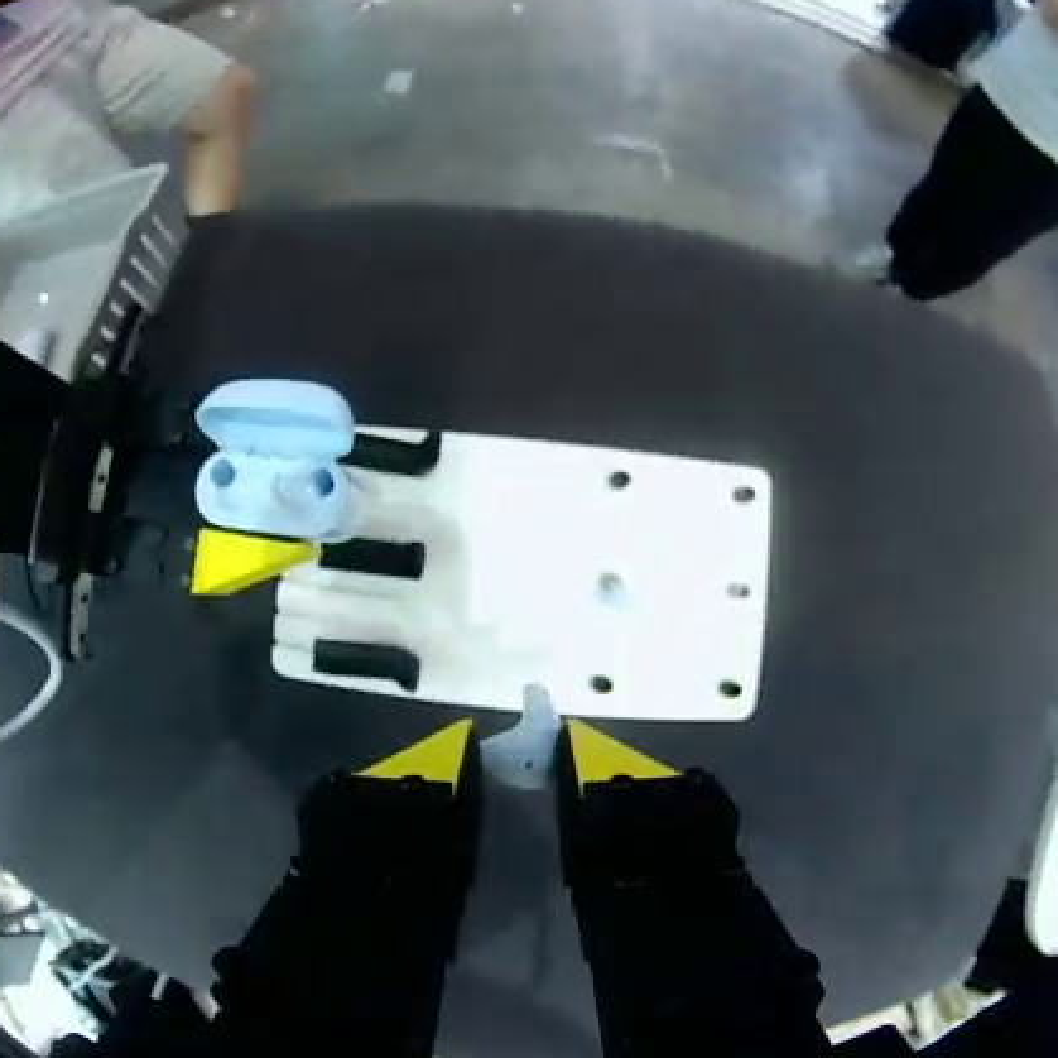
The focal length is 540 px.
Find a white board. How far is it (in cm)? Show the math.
Location: (599, 576)
Endpoints: (511, 711), (538, 442)
Apparent size = √((538 − 511)² + (711 − 442)²) = 270 px
Actual size ≈ 15.8 cm
Depth = focal length × actual size ÷ apparent size = 540 × 15.8 ÷ 270 = 31.6 cm
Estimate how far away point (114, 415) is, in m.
0.141
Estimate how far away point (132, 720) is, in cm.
28.6
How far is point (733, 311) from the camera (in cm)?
33.3
